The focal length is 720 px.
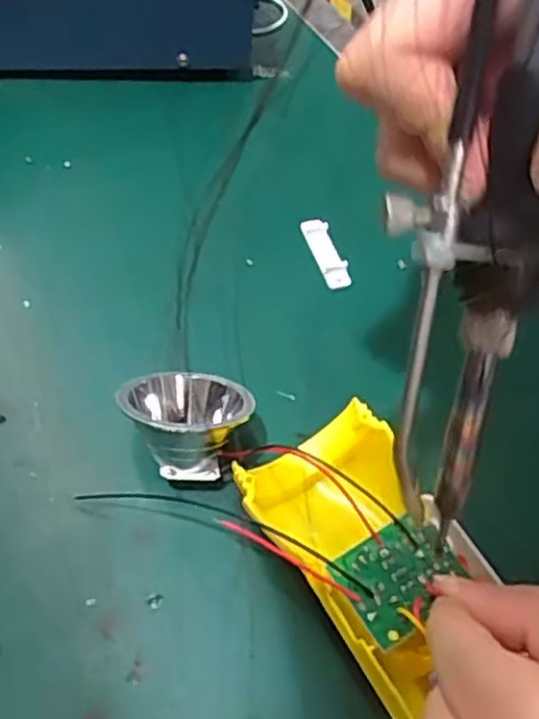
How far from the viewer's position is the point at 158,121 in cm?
35.1

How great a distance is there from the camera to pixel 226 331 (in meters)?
0.287

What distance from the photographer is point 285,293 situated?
29.7 cm

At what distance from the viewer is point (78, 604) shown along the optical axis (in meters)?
0.222

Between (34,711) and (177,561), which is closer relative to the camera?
(34,711)

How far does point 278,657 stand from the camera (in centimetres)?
22.1

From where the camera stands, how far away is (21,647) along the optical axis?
0.213 metres

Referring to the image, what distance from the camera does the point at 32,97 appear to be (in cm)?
34.9

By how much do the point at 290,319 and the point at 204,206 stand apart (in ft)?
0.230

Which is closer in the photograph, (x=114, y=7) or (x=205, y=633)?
(x=205, y=633)

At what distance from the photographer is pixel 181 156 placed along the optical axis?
13.31 inches

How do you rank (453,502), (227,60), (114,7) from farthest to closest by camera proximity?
1. (227,60)
2. (114,7)
3. (453,502)

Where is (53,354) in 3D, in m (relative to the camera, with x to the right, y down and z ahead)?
(-0.083, -0.002, 0.270)

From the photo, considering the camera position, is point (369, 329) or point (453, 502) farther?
point (369, 329)

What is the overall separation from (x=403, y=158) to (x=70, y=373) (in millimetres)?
152

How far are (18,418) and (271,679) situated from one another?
0.392ft

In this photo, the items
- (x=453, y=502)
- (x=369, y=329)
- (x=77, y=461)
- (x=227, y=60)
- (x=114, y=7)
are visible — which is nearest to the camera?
(x=453, y=502)

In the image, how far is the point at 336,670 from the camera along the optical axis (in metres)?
0.221

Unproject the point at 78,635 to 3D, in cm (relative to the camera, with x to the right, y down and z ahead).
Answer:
(-5.8, 8.2, 21.7)

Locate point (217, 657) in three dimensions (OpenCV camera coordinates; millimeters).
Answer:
(-16, 87, 219)

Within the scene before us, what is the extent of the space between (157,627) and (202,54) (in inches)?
10.51

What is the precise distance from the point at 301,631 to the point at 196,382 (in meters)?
0.085

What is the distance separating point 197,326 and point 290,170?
0.095 m
